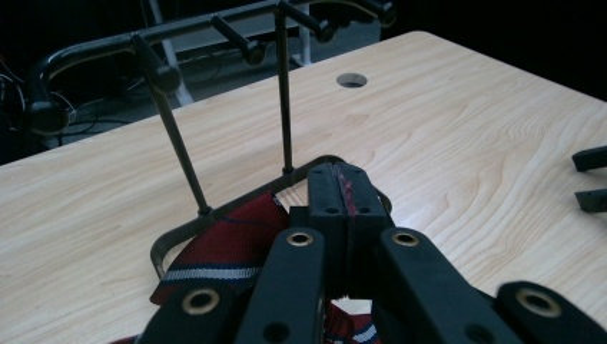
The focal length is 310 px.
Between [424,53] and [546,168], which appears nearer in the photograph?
[546,168]

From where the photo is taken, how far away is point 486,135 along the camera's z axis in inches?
15.50

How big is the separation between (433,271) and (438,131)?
1.241 ft

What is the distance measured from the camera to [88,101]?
1576mm

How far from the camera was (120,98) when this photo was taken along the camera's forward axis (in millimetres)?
1512

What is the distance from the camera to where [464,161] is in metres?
0.361

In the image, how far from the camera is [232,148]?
389mm

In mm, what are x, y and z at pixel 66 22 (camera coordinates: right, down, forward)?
(-999, -632, 1299)

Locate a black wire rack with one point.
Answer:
(178, 135)

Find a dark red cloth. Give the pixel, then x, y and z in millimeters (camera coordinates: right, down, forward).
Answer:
[231, 240], at (-29, 27, 123)

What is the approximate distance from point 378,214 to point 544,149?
39.8 cm

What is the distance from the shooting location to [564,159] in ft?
1.176

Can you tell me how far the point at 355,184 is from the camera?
0.098 m

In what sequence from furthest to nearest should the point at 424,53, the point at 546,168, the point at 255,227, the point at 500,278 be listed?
the point at 424,53
the point at 546,168
the point at 500,278
the point at 255,227

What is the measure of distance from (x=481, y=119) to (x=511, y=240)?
0.634 feet

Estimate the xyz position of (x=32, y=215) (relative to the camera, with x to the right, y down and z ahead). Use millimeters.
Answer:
(-281, 45, 319)

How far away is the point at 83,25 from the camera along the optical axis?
1.291 metres

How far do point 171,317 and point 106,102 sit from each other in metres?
1.976

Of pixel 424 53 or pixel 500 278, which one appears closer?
pixel 500 278
